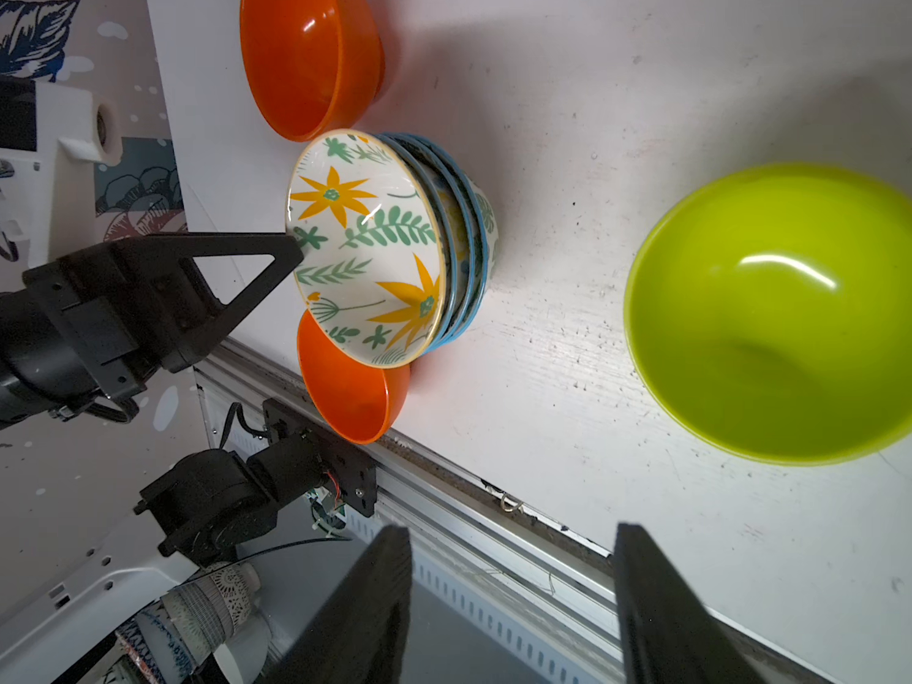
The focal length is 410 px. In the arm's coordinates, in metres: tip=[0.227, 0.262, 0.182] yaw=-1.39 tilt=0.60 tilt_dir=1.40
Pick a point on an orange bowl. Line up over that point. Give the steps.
Orange bowl: pixel (310, 46)
Going straight down, the gripper lands at: (649, 371)
Offset right in the picture ≈ -0.265 m
Offset up in the picture ≈ 0.168 m
Picture right, in the arm's axes = (cos(yaw), sin(yaw)) = (cos(-1.39), sin(-1.39)) = (0.180, -0.984)
Picture up, in the arm's axes = (-sin(yaw), cos(yaw)) = (0.984, 0.180)
Move = offset right × picture right + offset up × picture up = -0.265 × (0.180, -0.984) + 0.168 × (0.984, 0.180) = (0.118, 0.291) m
New position = tip + move = (0.227, 0.262) + (0.118, 0.291) = (0.345, 0.553) m
Length of the move = √(0.118² + 0.291²) = 0.314 m
Lined up before the move (within 0.02 m)? 0.314 ≥ 0.02, so no
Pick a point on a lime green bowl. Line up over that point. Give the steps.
Lime green bowl: pixel (800, 312)
Going straight down, the gripper lands at: (649, 371)
Offset right in the picture ≈ 0.055 m
Offset up in the picture ≈ 0.024 m
Picture right, in the arm's axes = (cos(yaw), sin(yaw)) = (cos(-1.39), sin(-1.39)) = (0.180, -0.984)
Picture up, in the arm's axes = (-sin(yaw), cos(yaw)) = (0.984, 0.180)
Move = offset right × picture right + offset up × picture up = 0.055 × (0.180, -0.984) + 0.024 × (0.984, 0.180) = (0.034, -0.050) m
New position = tip + move = (0.227, 0.262) + (0.034, -0.050) = (0.261, 0.212) m
Length of the move = √(0.034² + (-0.050)²) = 0.060 m
Lined up before the move (within 0.02 m)? 0.060 ≥ 0.02, so no
